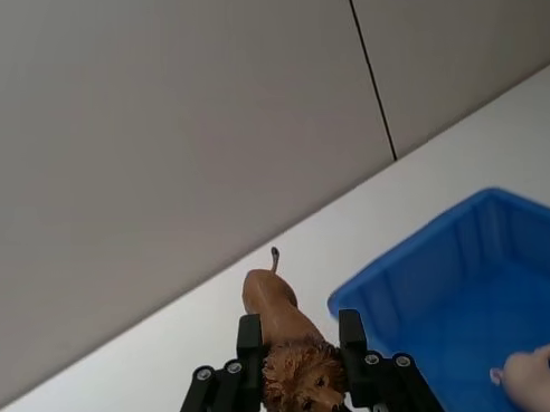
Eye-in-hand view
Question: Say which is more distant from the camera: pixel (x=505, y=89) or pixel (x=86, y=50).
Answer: Pixel (x=505, y=89)

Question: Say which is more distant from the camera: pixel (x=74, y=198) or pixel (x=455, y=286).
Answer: Pixel (x=74, y=198)

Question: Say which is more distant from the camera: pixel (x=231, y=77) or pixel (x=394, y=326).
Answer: Pixel (x=231, y=77)

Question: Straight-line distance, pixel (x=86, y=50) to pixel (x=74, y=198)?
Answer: 0.145 metres

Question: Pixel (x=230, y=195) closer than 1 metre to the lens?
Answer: Yes

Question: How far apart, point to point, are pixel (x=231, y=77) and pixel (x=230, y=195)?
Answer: 0.135 metres

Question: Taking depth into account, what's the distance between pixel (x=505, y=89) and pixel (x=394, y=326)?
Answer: 0.474 metres

